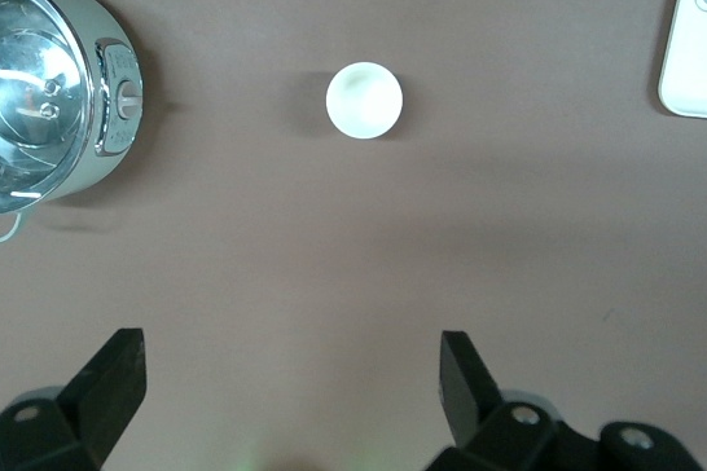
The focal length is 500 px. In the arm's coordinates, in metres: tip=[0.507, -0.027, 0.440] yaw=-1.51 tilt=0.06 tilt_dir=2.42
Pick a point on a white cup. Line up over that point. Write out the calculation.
White cup: at (364, 97)
Where the gripper would land: (332, 171)
Error right in the image ~ 0.037 m
Error up in the image ~ 0.087 m
Image right, in the arm's axes = (cos(yaw), sin(yaw)) = (cos(-1.51), sin(-1.51)) = (0.061, -0.998)
Image up, in the arm's axes = (-sin(yaw), cos(yaw)) = (0.998, 0.061)
Move = error right * image right + error up * image up = 0.037 * (0.061, -0.998) + 0.087 * (0.998, 0.061) = (0.089, -0.032) m
Goal = tip + move = (0.507, -0.027) + (0.089, -0.032) = (0.596, -0.059) m
Length of the move = sqrt(0.089**2 + (-0.032)**2) = 0.095 m
Already lined up (within 0.02 m)? 0.095 >= 0.02, so no
